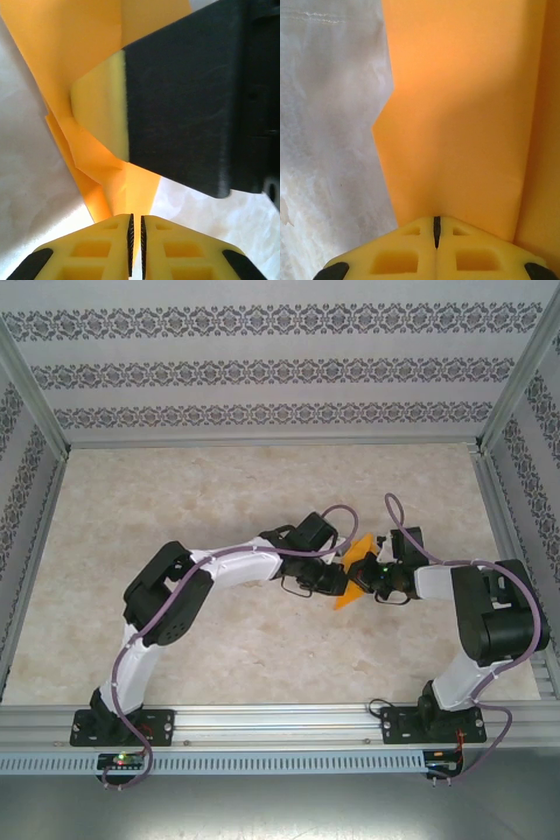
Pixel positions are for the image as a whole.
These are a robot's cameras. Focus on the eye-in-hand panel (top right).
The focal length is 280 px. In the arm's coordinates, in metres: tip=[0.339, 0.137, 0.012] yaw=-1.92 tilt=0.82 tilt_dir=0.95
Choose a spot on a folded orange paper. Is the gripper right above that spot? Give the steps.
Folded orange paper: pixel (458, 95)
Going straight down, the gripper lands at: (445, 227)
Error right in the image ≈ 0.009 m
Error up in the image ≈ 0.047 m
Image right, in the arm's axes = (cos(yaw), sin(yaw)) = (cos(-1.92), sin(-1.92)) = (-0.342, -0.940)
Image up, in the arm's axes = (-sin(yaw), cos(yaw)) = (0.940, -0.342)
Move = error right · image right + error up · image up = 0.009 · (-0.342, -0.940) + 0.047 · (0.940, -0.342) = (0.041, -0.025) m
Goal = tip + move = (0.339, 0.137) + (0.041, -0.025) = (0.380, 0.112) m
Length of the move = √(0.041² + (-0.025)²) = 0.048 m
Lined up (within 0.02 m)? 0.048 ≥ 0.02, so no
